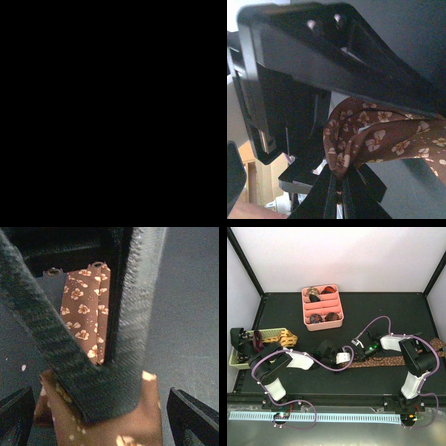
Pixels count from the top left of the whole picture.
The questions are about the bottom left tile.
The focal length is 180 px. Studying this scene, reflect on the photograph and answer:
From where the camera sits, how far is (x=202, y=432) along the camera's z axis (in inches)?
2.59

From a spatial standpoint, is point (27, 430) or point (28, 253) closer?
point (28, 253)

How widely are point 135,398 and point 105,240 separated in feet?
0.193

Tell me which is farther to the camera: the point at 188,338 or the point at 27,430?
the point at 188,338

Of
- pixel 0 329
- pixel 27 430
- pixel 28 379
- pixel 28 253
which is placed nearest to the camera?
pixel 28 253

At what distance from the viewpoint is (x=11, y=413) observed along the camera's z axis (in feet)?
0.230

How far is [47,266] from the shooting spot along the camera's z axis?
73 millimetres

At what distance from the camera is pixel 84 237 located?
68 millimetres

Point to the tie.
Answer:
(83,313)

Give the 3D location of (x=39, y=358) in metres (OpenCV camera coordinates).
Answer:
(-0.054, 0.017, 0.136)

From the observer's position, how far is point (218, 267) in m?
0.183

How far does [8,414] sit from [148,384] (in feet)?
0.183

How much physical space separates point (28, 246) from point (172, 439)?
0.127m

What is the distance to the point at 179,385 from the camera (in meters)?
0.127

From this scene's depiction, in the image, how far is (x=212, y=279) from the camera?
0.175 m

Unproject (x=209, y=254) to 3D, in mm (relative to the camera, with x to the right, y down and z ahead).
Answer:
(104, -86, 192)

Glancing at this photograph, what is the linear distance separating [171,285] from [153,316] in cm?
4.0

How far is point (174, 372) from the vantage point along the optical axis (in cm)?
13.1
